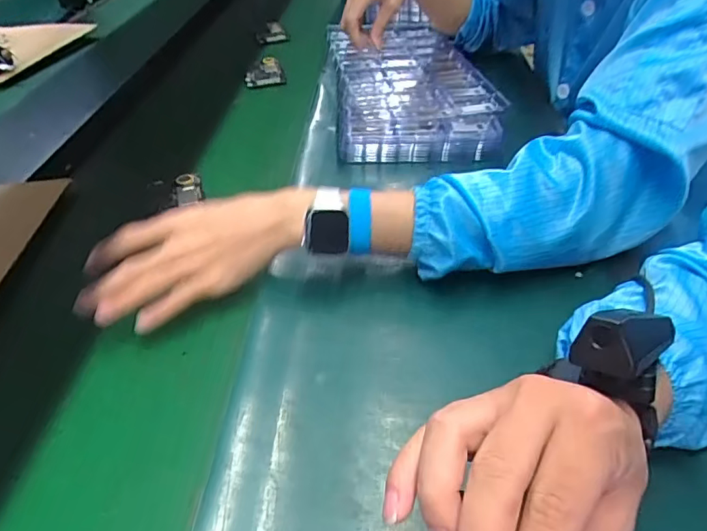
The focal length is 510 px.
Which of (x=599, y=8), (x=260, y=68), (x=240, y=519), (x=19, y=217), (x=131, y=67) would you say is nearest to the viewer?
(x=240, y=519)

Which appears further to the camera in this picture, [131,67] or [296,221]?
[131,67]

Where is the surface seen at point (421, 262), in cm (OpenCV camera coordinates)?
(6.2, -0.3, 46.3)

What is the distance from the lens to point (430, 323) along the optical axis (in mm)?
458

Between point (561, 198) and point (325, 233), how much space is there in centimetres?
20.6

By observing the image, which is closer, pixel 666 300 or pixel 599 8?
pixel 666 300

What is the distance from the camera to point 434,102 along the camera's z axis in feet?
2.29

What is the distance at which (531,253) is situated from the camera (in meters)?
0.45

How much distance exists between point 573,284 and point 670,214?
0.344ft

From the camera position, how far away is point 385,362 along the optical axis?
0.42m

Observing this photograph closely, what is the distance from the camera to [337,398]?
39.2 cm

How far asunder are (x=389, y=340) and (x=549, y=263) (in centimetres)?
16.4

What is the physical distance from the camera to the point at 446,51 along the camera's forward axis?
846 millimetres

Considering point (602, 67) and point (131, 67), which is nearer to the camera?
point (602, 67)

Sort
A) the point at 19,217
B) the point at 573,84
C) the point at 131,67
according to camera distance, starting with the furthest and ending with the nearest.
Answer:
the point at 131,67 → the point at 573,84 → the point at 19,217

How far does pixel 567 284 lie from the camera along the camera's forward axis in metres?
0.49

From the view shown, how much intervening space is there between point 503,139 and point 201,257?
0.41 metres

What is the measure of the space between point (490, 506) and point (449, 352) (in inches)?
9.31

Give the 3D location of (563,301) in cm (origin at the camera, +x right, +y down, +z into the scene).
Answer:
(19.0, 3.2, 46.7)

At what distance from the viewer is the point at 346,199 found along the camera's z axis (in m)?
0.45

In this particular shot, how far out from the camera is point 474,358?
42.4 centimetres

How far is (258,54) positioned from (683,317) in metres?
0.95

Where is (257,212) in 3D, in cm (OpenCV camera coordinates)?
(-8.6, -4.7, 45.7)
